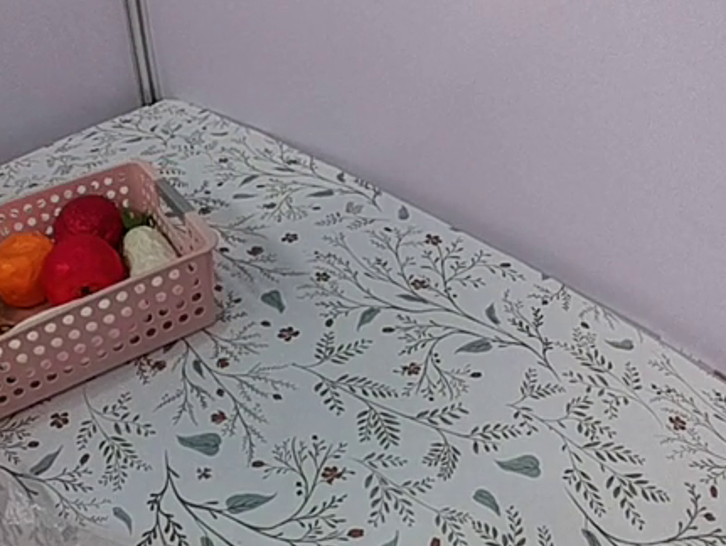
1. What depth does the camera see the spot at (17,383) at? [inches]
It's about 15.1 inches away.
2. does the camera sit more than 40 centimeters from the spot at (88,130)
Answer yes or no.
yes
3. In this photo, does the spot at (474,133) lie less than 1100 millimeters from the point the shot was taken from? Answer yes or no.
yes
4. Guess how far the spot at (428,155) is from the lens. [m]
0.609 meters or so.
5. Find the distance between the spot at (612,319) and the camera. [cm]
It's 49.3 centimeters away.
